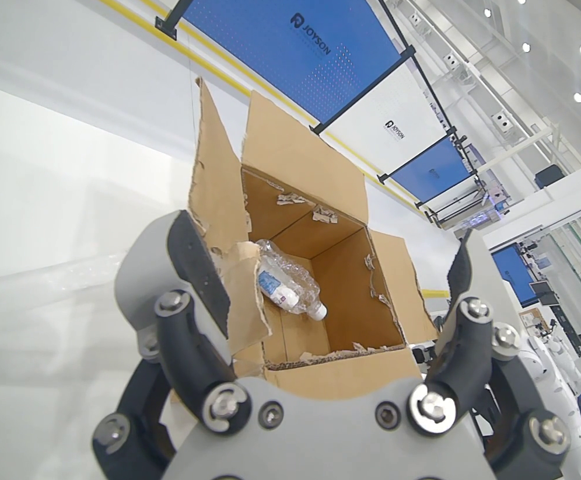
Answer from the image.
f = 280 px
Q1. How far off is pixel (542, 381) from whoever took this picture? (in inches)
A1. 20.0 inches.

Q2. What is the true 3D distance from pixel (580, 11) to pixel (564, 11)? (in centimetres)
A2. 25.9 centimetres.

